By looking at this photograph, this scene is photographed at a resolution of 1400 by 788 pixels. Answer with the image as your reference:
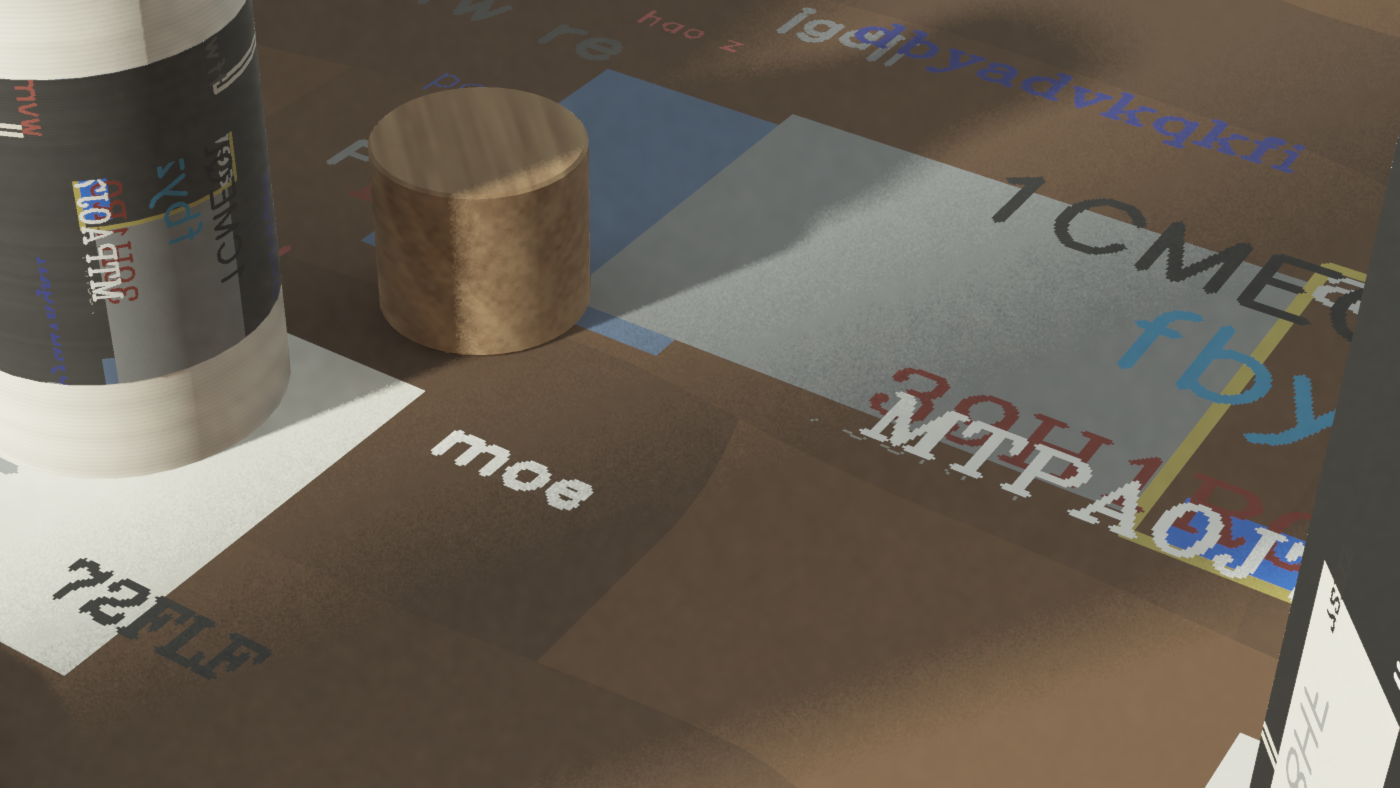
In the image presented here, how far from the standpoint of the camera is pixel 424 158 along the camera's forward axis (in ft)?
1.02

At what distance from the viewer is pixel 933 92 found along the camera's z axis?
384 millimetres

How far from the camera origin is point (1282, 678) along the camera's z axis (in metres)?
0.17

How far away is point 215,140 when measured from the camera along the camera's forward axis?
278 millimetres

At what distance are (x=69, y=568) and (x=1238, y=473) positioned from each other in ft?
0.49

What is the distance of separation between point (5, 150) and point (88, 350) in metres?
0.03

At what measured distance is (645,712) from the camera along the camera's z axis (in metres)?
0.26

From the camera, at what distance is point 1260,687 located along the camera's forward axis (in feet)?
0.88

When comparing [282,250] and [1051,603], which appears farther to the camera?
[282,250]

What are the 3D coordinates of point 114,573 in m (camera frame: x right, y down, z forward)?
(-0.072, 0.022, 0.281)

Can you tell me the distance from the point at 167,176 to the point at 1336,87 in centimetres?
20.8

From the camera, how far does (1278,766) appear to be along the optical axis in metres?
0.17

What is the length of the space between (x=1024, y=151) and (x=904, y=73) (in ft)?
0.10

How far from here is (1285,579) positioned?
284mm

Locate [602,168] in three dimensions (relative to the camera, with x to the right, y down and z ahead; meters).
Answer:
(-0.015, -0.036, 0.362)

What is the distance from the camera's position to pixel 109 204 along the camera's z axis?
27.3 centimetres

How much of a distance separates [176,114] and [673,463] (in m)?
0.08

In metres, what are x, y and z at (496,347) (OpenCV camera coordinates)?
(-0.028, -0.006, 0.319)

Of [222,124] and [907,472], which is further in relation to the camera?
[907,472]

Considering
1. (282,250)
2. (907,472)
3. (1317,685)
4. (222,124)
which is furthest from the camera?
(282,250)

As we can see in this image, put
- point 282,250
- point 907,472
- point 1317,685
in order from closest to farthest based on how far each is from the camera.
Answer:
point 1317,685 < point 907,472 < point 282,250

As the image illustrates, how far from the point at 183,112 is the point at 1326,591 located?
0.16 m

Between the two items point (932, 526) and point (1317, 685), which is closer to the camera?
point (1317, 685)
